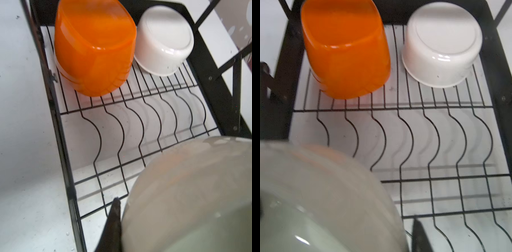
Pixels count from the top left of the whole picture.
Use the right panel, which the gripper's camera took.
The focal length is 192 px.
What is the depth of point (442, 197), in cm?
23.1
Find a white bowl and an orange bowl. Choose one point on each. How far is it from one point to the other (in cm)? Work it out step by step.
White bowl: pixel (442, 42), depth ≈ 23.9 cm
Orange bowl: pixel (344, 42), depth ≈ 19.9 cm
Difference across the image ≈ 11.1 cm
Depth difference = 23.9 − 19.9 = 4.0 cm
Total distance = √(difference across the image² + depth difference²) = √(11.1² + 4.0²) = 11.8 cm
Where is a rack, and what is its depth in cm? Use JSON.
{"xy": [508, 118], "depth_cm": 24.1}
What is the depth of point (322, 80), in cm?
23.5
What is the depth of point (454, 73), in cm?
24.7
